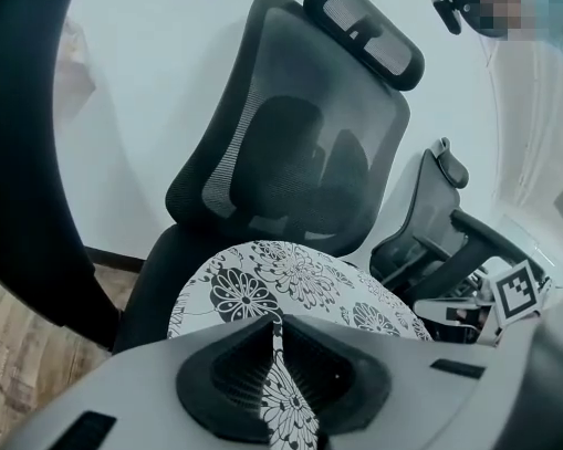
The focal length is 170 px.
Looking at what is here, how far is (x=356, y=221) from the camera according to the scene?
0.416 meters

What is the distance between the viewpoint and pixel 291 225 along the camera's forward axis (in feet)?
1.169

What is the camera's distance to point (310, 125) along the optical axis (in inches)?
11.62

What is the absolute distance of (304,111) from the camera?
0.284 m

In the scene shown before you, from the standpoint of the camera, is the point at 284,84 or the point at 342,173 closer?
the point at 284,84

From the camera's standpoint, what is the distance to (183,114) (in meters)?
0.322

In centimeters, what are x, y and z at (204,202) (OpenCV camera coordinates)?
(-13.0, -3.8, 26.6)

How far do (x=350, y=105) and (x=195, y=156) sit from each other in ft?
1.132

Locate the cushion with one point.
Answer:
(287, 279)

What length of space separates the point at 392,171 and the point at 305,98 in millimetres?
576

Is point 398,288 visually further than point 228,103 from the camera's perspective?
Yes

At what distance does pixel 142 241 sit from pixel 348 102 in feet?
2.307

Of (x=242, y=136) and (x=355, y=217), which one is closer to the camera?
(x=242, y=136)

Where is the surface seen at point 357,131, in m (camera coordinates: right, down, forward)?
(0.177, -0.220, 0.346)

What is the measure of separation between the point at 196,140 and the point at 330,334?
0.450m

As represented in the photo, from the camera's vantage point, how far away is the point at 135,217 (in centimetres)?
40.7

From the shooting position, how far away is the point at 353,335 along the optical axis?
7.2 cm

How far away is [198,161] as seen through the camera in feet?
0.758
